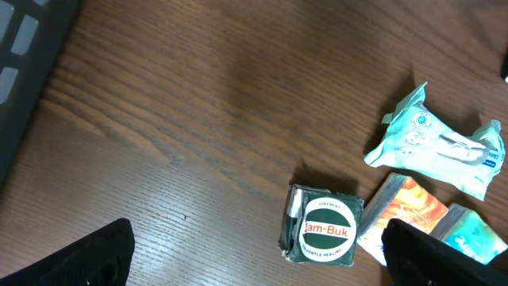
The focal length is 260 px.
How far in front of the tool tip does the green Zam-Buk box at 323,214 sit along the tool axis, ignoring sideways offset? approx. 9.8 cm
What is the projected distance from the fingertips to the small teal packet at 422,147 along the approach direction? approx. 11.9 cm
Say whether the small teal packet at 422,147 is left of the gripper. (Y/N) N
